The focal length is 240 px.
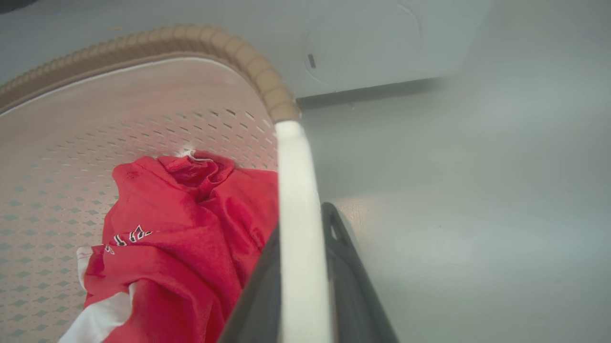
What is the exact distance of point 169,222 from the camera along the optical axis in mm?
162

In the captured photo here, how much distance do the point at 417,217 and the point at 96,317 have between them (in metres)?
0.21

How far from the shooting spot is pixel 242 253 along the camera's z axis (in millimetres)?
163

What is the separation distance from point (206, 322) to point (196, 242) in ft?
0.16

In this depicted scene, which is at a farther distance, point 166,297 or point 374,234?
point 374,234

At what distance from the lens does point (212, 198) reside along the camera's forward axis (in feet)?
0.59

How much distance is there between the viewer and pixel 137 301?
126mm

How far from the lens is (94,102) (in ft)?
0.49

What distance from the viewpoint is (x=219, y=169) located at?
0.630 ft

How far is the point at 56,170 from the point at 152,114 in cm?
10.4

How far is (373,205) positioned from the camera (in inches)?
7.51

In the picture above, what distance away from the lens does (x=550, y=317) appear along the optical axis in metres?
0.15

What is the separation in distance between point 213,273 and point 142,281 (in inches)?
1.56

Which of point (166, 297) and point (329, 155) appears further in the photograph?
point (329, 155)

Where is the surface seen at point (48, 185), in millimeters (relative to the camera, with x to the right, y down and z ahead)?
(-211, -5, 183)

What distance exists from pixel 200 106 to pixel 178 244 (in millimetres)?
92

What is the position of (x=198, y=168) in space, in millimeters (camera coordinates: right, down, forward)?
(-86, -18, 187)

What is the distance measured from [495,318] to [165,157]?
27.7 centimetres

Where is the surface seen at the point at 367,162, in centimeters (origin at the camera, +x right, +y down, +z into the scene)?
(5.2, -2.4, 19.7)

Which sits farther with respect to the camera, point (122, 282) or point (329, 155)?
point (329, 155)

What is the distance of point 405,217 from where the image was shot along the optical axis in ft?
0.60
